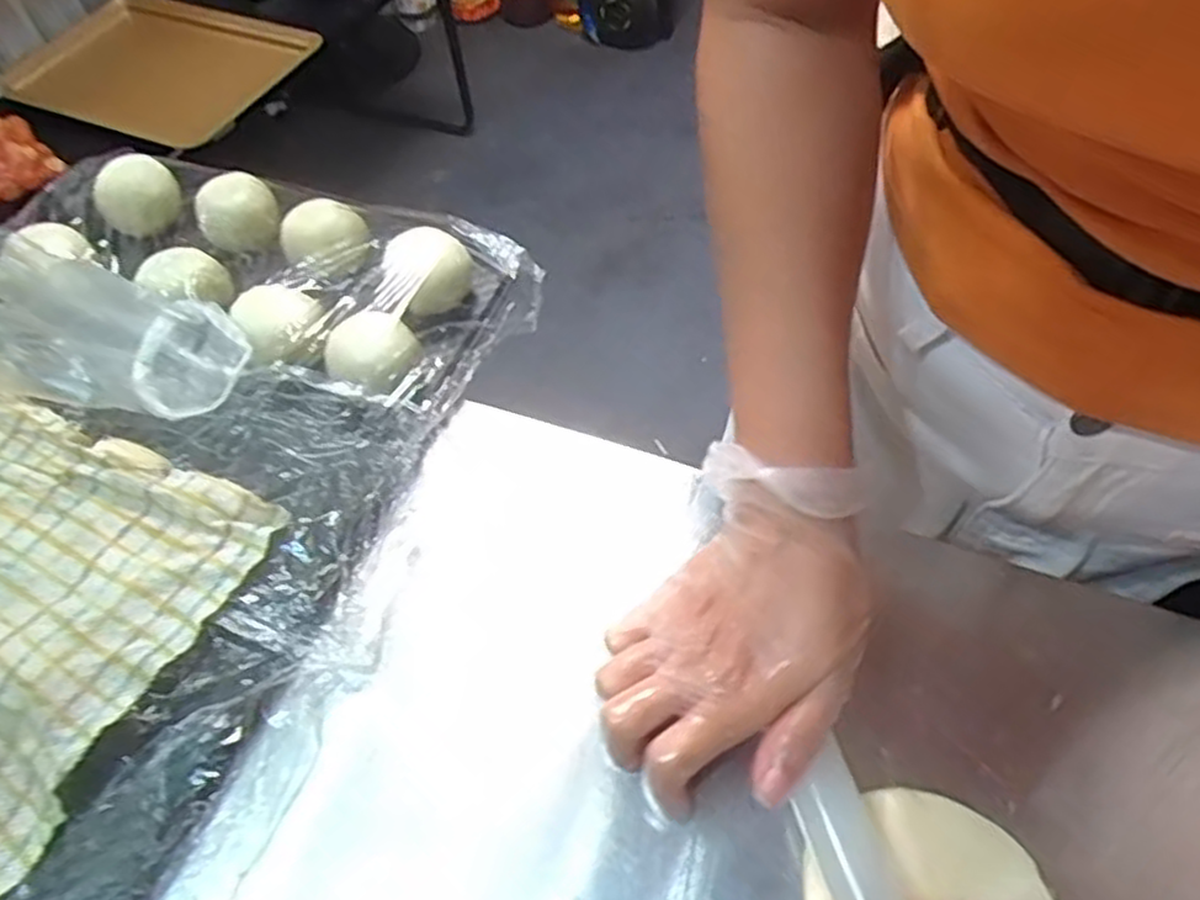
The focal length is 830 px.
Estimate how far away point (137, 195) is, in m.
0.534
